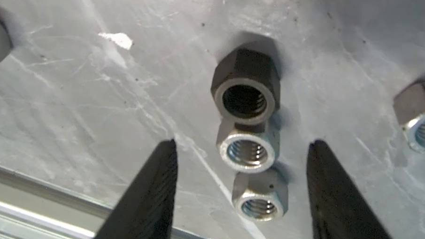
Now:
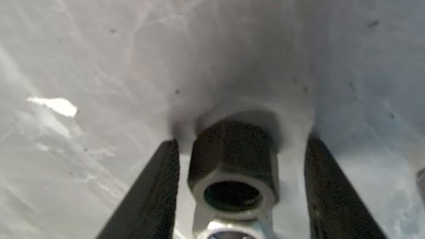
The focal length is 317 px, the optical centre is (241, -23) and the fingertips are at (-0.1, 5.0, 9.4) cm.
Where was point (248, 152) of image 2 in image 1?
[255, 66]
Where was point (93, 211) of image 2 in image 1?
[138, 140]
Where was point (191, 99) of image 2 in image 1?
[213, 31]
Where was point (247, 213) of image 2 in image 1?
[256, 118]
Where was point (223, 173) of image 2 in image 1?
[236, 78]
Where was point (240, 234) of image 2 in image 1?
[252, 144]
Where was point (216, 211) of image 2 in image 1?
[233, 117]
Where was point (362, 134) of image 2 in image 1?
[343, 60]
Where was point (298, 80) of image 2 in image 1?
[289, 12]
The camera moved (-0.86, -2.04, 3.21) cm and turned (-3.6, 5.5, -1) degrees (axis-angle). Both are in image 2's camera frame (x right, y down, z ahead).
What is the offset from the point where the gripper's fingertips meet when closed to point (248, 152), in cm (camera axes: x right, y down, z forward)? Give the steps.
In image 1: (255, 66)
Lens distortion: small
With the camera's turn undone = (255, 66) rotated by (3.6, -5.5, 1) degrees = (223, 45)
Parallax in y = 45 - 152 = -107 px
Pixels from centre = 45 - (-23) = 68 px
Depth = (focal length * move down - pixels from centre * move ahead) / parallax = (317 * (-2.04) - 68 * 3.21) / (-107) = (-646.68 - 218.28) / (-107) = -864.96 / (-107) = 8.1 cm
Right of the camera ~ 0.2 cm
Down from the camera ~ 4.2 cm
Offset = (right, down, depth) - fingertips = (0.2, 4.2, 8.1) - (-0.1, 5.0, 9.4) = (0.3, -0.8, -1.3) cm
Would closing now pinch that exact spot? maybe
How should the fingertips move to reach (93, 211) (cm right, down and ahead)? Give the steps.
In image 1: (138, 140)
Lens distortion: small
With the camera's turn undone = (138, 140) rotated by (3.6, -5.5, 1) degrees = (104, 119)
Parallax in y = 119 - 211 = -92 px
Pixels from centre = 119 - (-23) = 142 px
Depth = (focal length * move down - pixels from centre * move ahead) / parallax = (317 * (-2.04) - 142 * 3.21) / (-92) = (-646.68 - 455.82) / (-92) = -1102.5 / (-92) = 12.0 cm
Right of the camera ~ -5.6 cm
Down from the camera ~ 8.3 cm
Offset = (right, down, depth) - fingertips = (-5.6, 8.3, 12.0) - (-0.1, 5.0, 9.4) = (-5.5, 3.3, 2.6) cm
Would closing now pinch that exact spot? no
